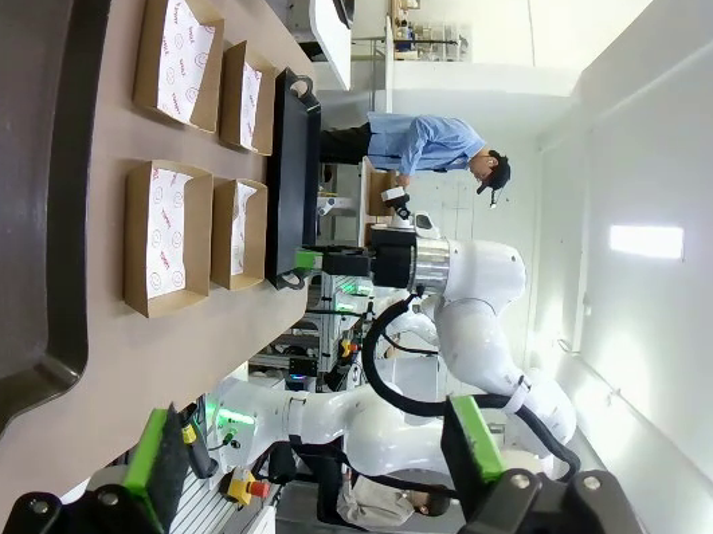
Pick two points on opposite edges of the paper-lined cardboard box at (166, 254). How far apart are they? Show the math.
Actual size ≈ 15.9 cm
Opposite edges: (164, 315), (170, 161)
Size in pixels = √((170 - 164)² + (315 - 161)²) = 154 px
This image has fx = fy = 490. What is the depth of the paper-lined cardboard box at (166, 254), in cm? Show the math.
Depth = focal length × actual size / size in pixels = 490 × 15.9 / 154 = 50.6 cm
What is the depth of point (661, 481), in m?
2.170
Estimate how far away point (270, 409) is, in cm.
99.0
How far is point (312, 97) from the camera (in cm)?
99.7
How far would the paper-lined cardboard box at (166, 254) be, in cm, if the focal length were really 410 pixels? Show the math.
Depth = focal length × actual size / size in pixels = 410 × 15.9 / 154 = 42.3 cm
